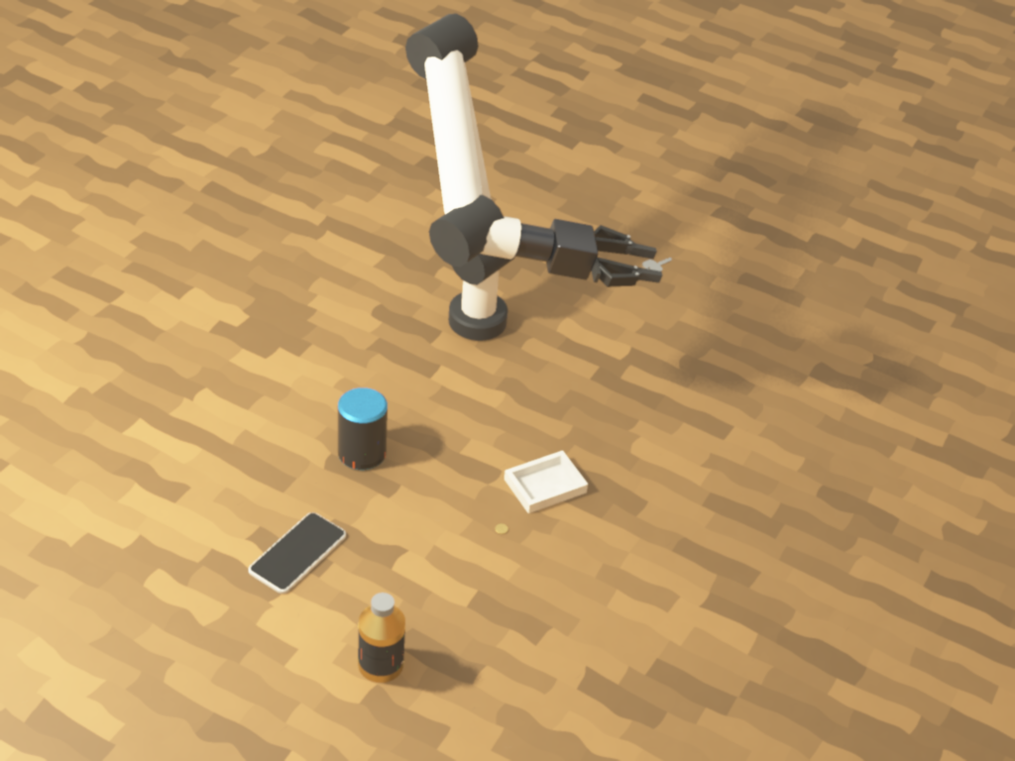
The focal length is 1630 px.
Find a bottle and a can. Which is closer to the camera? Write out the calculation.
Bottle: pixel (381, 639), depth ≈ 212.7 cm
Can: pixel (362, 428), depth ≈ 240.4 cm
Compare the depths: 212.7 < 240.4
Answer: bottle
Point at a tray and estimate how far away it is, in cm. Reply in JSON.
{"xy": [545, 482], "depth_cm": 247.7}
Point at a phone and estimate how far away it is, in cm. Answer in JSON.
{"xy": [296, 553], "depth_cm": 233.3}
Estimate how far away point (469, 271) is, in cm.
261.2
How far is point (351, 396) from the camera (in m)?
2.427
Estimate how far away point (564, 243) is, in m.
2.311
